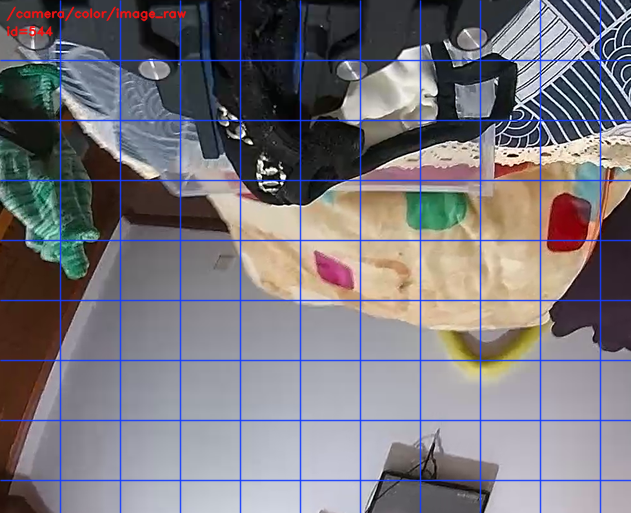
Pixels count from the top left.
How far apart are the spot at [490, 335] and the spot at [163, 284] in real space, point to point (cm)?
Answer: 162cm.
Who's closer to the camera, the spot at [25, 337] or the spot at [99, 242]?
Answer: The spot at [25, 337].
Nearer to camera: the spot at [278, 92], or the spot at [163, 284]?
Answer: The spot at [278, 92].
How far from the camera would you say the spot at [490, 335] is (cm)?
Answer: 136cm.
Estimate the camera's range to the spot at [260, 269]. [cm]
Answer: 90cm.
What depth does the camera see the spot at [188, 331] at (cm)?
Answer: 182cm.
